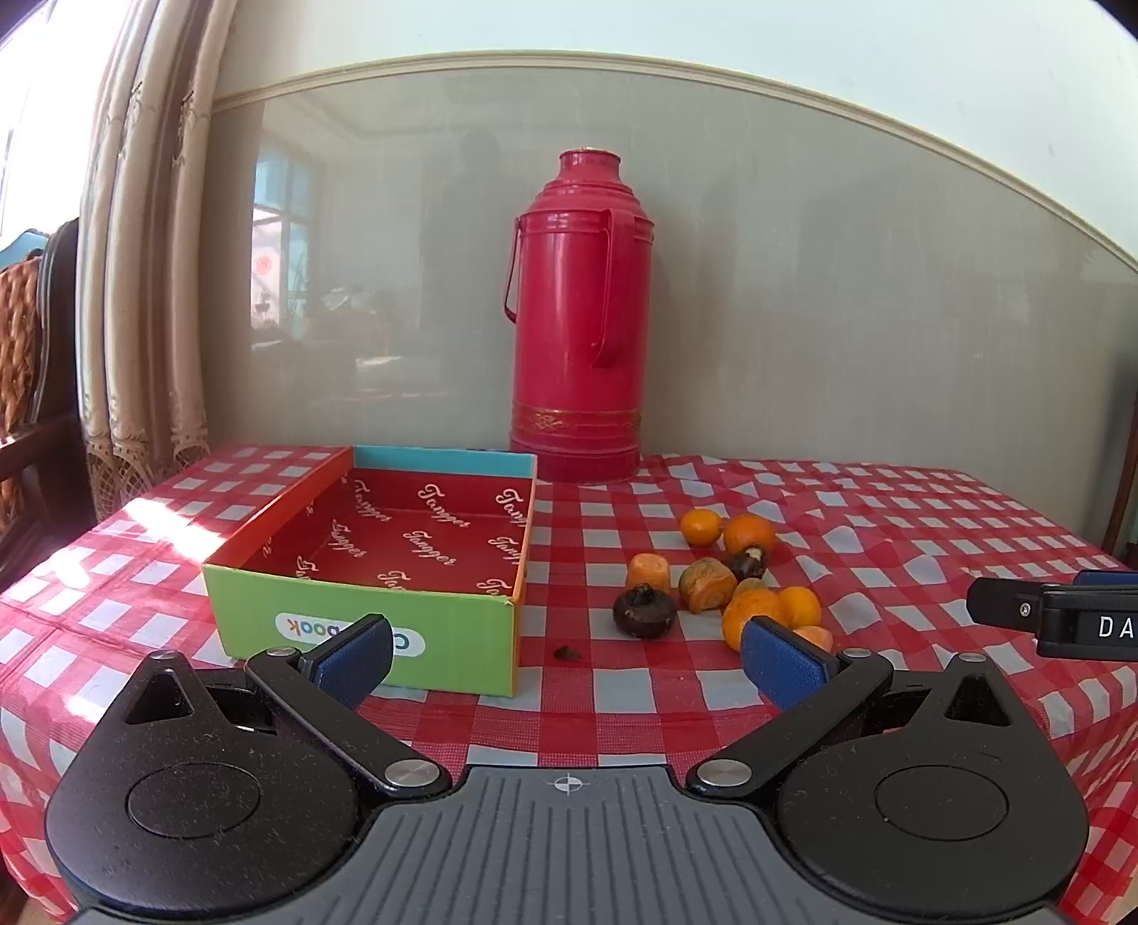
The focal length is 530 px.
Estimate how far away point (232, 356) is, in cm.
65.4
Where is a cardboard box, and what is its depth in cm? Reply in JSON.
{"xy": [420, 538], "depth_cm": 40.8}
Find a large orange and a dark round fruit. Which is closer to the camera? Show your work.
Large orange: at (748, 531), depth ≈ 39.3 cm
Dark round fruit: at (641, 611), depth ≈ 29.8 cm
Comparison: 29.8 < 39.3
Answer: dark round fruit
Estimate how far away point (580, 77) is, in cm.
55.3
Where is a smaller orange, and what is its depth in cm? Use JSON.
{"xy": [800, 602], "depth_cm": 29.2}
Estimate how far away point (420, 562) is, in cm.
37.1
